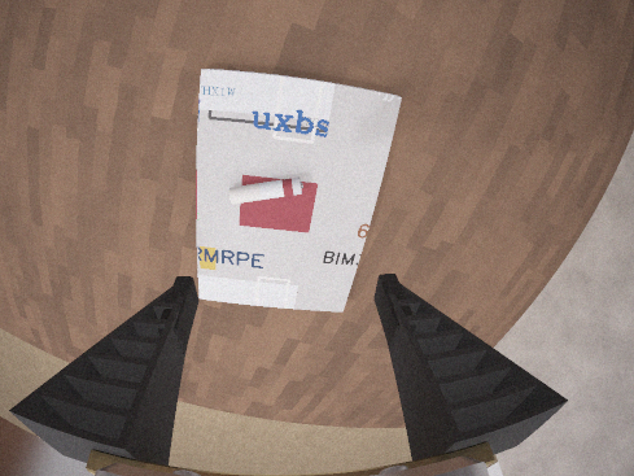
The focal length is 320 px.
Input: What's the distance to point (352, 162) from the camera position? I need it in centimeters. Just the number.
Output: 19.3
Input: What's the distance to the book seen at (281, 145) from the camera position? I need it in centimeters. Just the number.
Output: 18.4
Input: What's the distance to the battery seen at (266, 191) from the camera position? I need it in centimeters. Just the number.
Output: 18.8
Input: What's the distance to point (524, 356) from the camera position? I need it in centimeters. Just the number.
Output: 48.1
